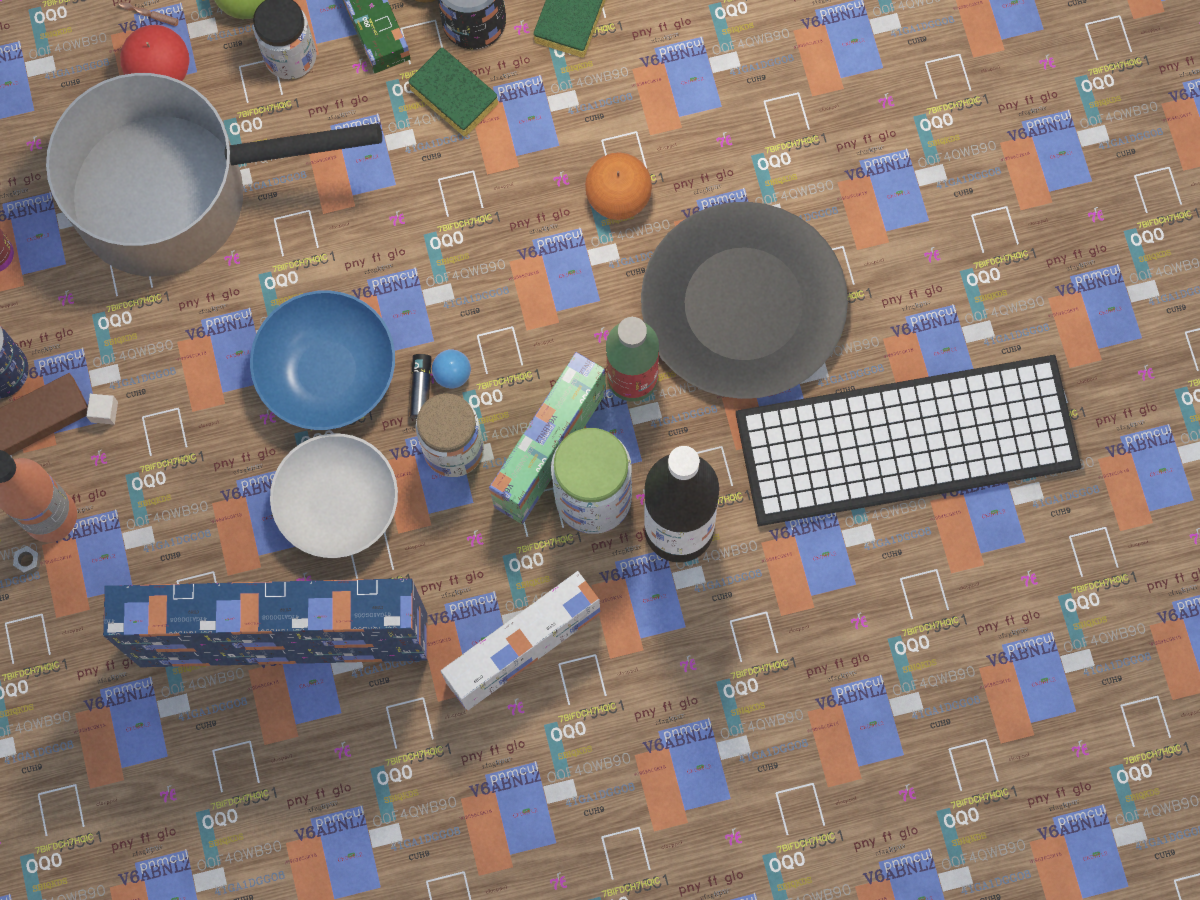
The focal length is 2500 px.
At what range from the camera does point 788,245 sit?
9.155 ft

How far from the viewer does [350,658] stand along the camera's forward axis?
2667 mm

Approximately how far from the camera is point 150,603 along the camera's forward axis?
8.246ft

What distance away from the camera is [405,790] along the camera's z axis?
2.656 metres

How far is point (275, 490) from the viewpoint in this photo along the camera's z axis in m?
2.710

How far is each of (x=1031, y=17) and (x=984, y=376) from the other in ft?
1.436

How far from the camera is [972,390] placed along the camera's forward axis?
107.81 inches

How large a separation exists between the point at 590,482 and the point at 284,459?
1.180ft

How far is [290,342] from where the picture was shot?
2772 mm

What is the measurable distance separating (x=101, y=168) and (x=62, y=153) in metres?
0.075

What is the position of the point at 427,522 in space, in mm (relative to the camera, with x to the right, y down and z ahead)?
(-188, 79, 2728)

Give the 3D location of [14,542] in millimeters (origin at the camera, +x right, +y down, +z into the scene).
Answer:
(-639, 101, 2730)

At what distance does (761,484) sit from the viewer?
106.92 inches

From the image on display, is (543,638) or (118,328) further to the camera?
(118,328)

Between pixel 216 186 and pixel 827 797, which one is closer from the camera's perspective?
pixel 827 797

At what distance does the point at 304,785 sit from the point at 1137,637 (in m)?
0.905
